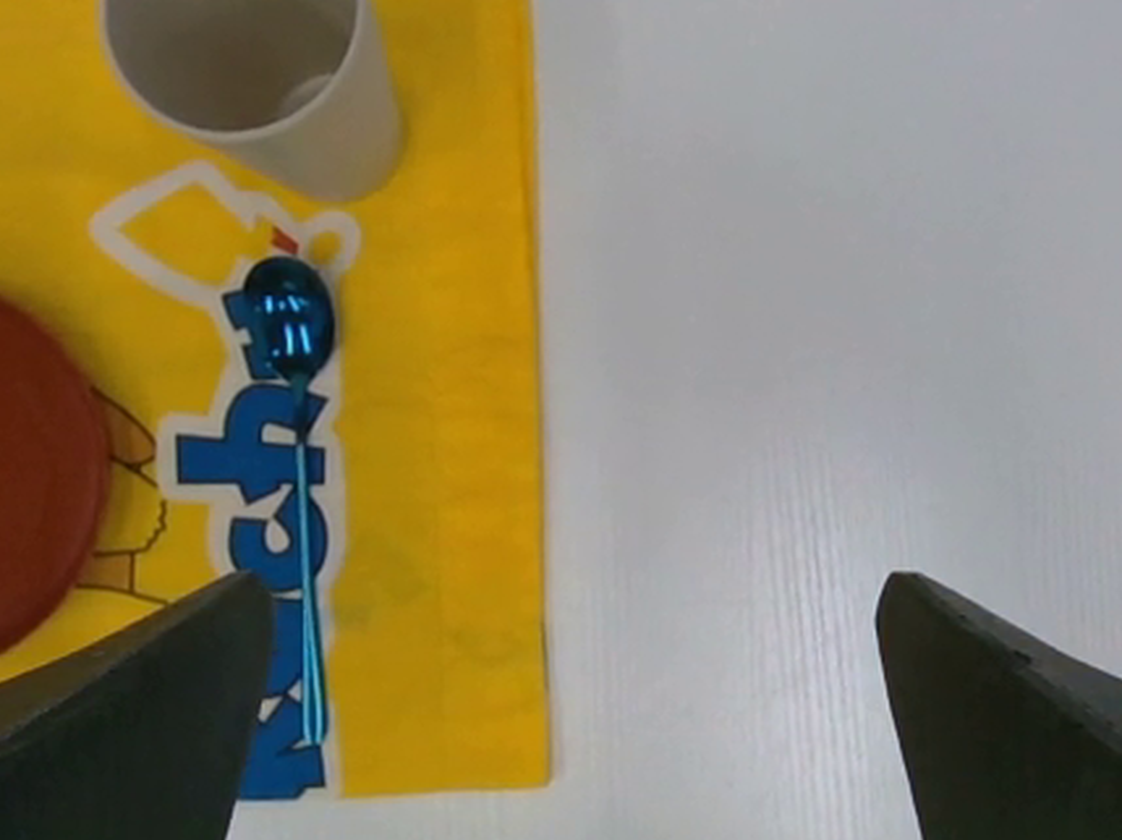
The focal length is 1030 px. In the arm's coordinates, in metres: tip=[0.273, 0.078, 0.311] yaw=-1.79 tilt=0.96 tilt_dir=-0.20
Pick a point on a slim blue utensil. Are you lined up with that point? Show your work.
Slim blue utensil: at (291, 304)
Going straight down, the gripper lands at: (597, 557)
Gap right in the image ~ -0.127 m
Gap up in the image ~ 0.104 m
Image right, in the arm's axes = (cos(yaw), sin(yaw)) = (cos(-1.79), sin(-1.79)) = (-0.217, -0.976)
Image up, in the arm's axes = (-sin(yaw), cos(yaw)) = (0.976, -0.217)
Move = gap right * image right + gap up * image up = -0.127 * (-0.217, -0.976) + 0.104 * (0.976, -0.217) = (0.129, 0.101) m
New position = tip + move = (0.273, 0.078) + (0.129, 0.101) = (0.402, 0.179) m
Distance to move = sqrt(0.129**2 + 0.101**2) = 0.164 m
Lined up (within 0.02 m)? 0.164 >= 0.02, so no
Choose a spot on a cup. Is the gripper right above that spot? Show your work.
Cup: at (239, 17)
Going straight down, the gripper lands at: (597, 557)
Gap right in the image ~ -0.137 m
Gap up in the image ~ 0.205 m
Image right, in the arm's axes = (cos(yaw), sin(yaw)) = (cos(-1.79), sin(-1.79)) = (-0.217, -0.976)
Image up, in the arm's axes = (-sin(yaw), cos(yaw)) = (0.976, -0.217)
Move = gap right * image right + gap up * image up = -0.137 * (-0.217, -0.976) + 0.205 * (0.976, -0.217) = (0.230, 0.089) m
New position = tip + move = (0.273, 0.078) + (0.230, 0.089) = (0.503, 0.167) m
Distance to move = sqrt(0.230**2 + 0.089**2) = 0.247 m
Lined up (within 0.02 m)? 0.247 >= 0.02, so no
